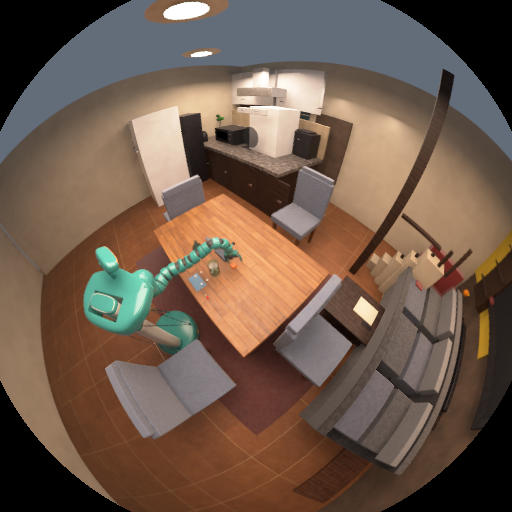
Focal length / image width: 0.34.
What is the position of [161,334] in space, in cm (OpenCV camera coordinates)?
(-78.1, 64.9, 116.8)

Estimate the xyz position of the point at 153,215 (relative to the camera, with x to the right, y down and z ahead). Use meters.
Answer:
(-2.166, -0.856, 3.115)

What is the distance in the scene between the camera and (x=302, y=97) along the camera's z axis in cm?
209.4

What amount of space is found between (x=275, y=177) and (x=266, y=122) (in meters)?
1.04

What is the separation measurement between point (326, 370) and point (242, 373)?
0.90 m

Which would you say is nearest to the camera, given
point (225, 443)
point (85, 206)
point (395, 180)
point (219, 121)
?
point (225, 443)

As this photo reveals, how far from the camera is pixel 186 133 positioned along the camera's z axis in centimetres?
265.2

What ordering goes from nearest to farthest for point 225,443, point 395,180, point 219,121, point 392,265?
point 225,443
point 392,265
point 395,180
point 219,121

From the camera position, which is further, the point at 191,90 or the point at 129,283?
the point at 191,90

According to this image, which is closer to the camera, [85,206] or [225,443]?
[225,443]

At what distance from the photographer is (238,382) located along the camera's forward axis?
1.50 metres

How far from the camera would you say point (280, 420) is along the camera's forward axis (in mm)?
1228

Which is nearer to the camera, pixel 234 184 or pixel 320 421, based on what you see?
pixel 320 421

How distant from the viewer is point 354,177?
8.901 ft

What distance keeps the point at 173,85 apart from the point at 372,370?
17.814 ft

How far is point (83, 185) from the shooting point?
2.08m

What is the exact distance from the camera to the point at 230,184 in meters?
3.33

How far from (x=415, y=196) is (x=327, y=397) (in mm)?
3226

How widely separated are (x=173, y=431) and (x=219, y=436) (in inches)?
21.27

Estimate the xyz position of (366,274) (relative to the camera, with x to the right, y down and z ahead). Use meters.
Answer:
(1.795, 0.301, 2.381)

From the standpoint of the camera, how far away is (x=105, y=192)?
2610 mm

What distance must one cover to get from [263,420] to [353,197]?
392.7cm

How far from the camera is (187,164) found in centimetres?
334.8
